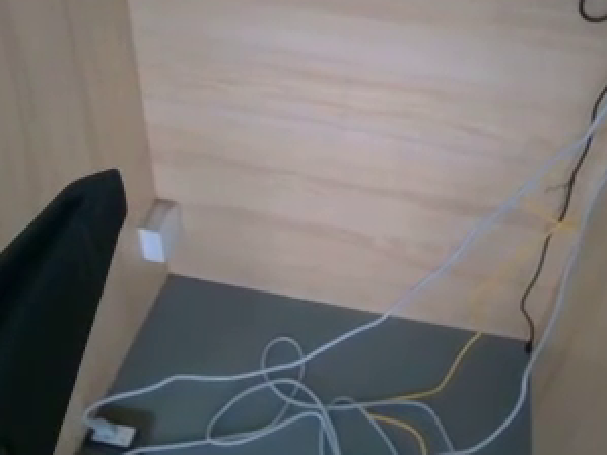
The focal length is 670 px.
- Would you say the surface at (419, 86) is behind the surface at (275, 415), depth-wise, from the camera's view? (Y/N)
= N
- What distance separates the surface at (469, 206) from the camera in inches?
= 42.3
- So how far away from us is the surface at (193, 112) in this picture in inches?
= 41.8
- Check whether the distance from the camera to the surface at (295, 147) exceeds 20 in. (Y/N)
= Y
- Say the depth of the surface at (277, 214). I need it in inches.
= 46.4
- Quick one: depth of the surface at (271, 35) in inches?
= 36.9
